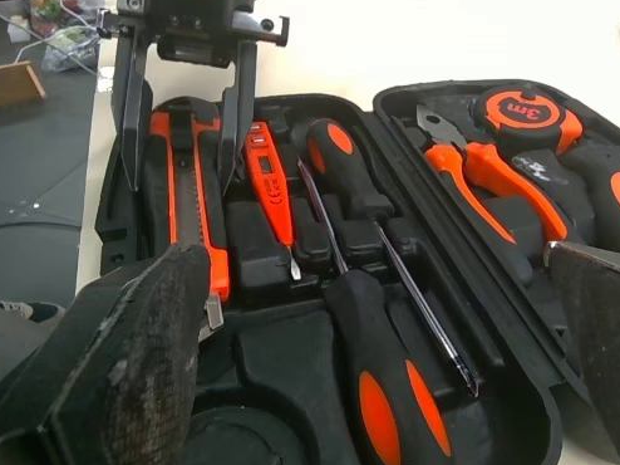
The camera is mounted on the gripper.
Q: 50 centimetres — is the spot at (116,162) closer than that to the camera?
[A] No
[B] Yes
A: B
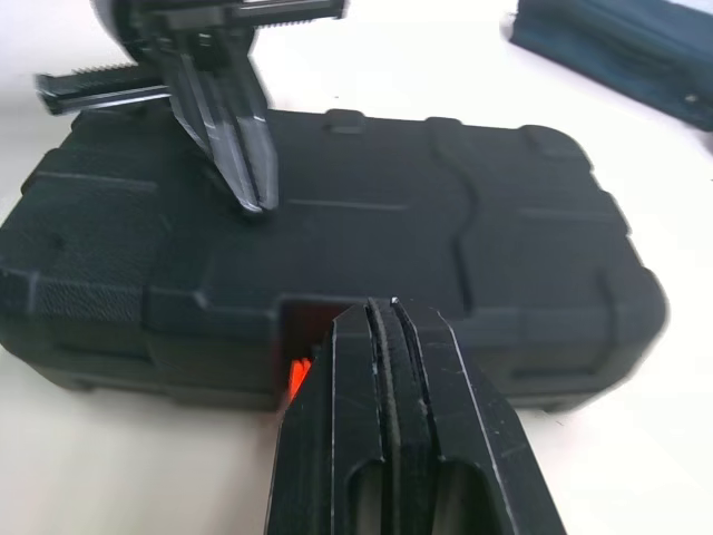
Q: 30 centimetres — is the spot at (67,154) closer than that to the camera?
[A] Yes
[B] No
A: A
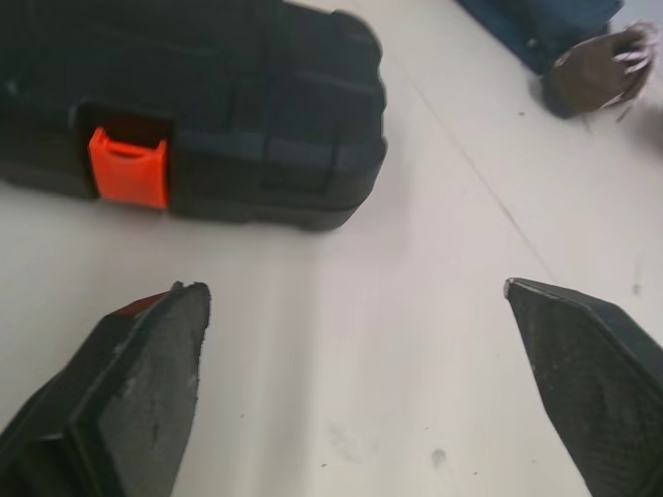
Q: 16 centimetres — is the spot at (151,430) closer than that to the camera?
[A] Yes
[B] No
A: A
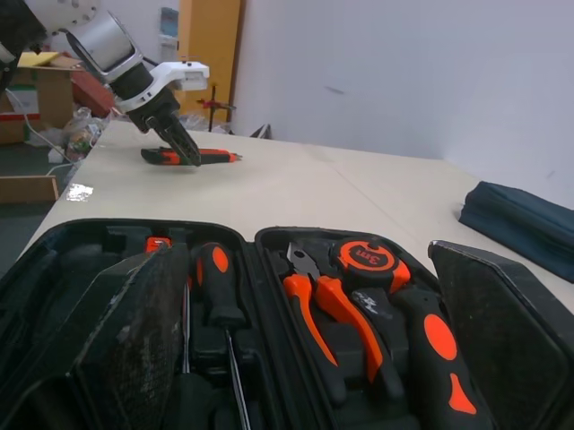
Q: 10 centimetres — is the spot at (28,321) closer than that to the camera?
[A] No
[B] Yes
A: A
